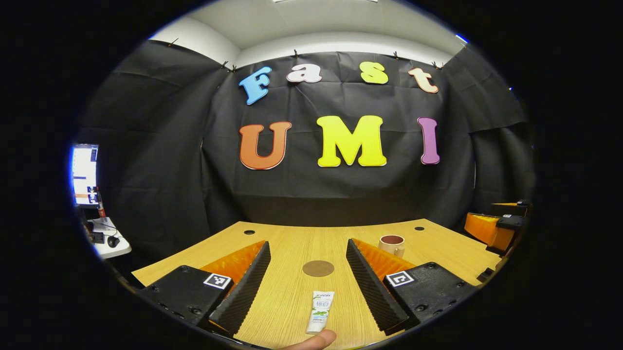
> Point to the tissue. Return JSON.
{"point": null}
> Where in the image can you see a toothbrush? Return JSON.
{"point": null}
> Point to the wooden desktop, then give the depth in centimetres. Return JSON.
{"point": [292, 243], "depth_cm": 55.8}
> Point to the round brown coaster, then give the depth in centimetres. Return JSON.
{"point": [318, 268], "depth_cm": 37.8}
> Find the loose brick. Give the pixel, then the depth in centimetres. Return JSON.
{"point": null, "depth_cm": null}
